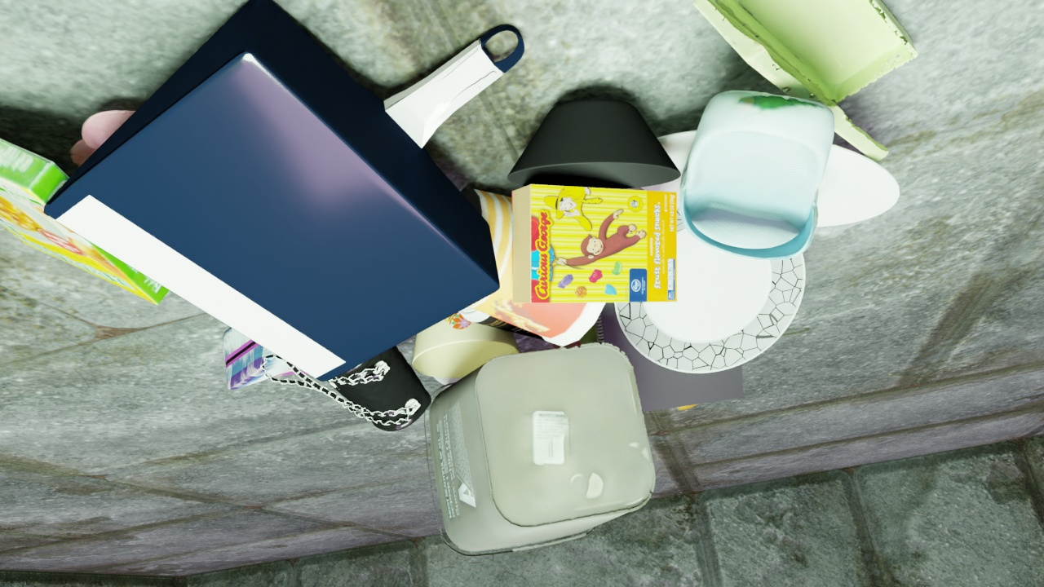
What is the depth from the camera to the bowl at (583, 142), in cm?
53.9
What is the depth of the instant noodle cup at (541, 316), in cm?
65.3
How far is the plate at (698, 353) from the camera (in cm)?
74.7
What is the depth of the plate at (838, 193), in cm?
60.3
